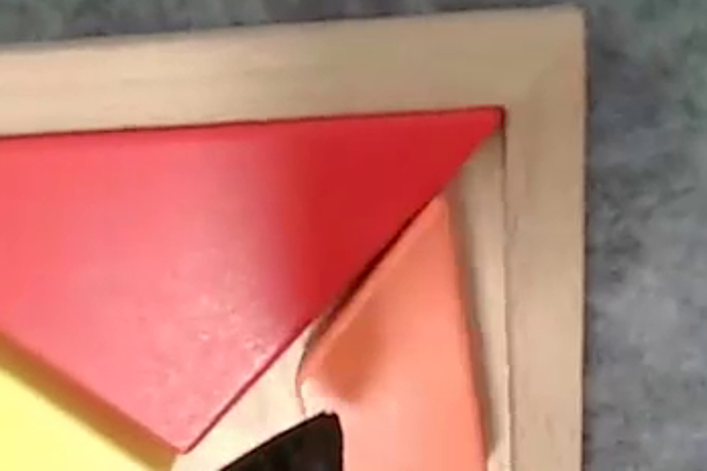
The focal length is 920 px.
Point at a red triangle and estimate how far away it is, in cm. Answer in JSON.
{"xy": [155, 259], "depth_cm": 12.9}
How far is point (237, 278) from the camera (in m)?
0.130
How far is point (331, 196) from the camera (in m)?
0.125
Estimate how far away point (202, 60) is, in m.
0.118
